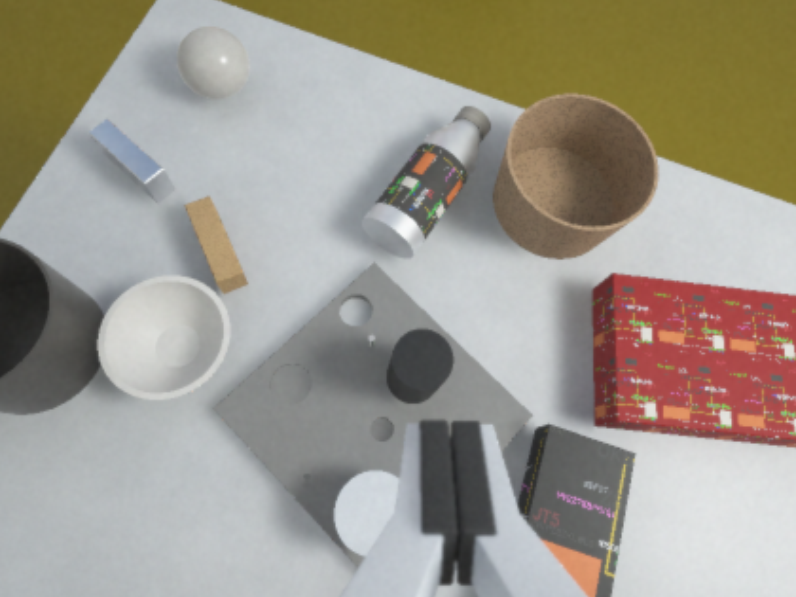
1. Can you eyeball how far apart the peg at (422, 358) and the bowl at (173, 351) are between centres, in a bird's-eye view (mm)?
172 millimeters
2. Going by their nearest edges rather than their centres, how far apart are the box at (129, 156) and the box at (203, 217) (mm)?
30 millimeters
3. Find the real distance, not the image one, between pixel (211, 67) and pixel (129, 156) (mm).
93 millimeters
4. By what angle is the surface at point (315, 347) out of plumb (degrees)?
90°
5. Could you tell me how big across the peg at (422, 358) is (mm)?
39 millimeters
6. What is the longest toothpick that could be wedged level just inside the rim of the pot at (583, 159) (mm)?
109 millimeters
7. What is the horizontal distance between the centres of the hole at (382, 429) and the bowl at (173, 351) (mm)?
160 millimeters
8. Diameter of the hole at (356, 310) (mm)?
25 millimeters
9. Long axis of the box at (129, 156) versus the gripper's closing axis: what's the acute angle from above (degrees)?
40°
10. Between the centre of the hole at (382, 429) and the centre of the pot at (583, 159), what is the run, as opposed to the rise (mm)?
236 millimeters
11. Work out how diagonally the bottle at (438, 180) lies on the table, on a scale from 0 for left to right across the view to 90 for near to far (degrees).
57°
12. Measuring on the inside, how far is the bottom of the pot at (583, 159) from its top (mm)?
64 millimeters
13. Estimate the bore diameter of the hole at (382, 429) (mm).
17 millimeters
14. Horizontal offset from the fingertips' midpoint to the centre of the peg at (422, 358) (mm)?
68 millimeters
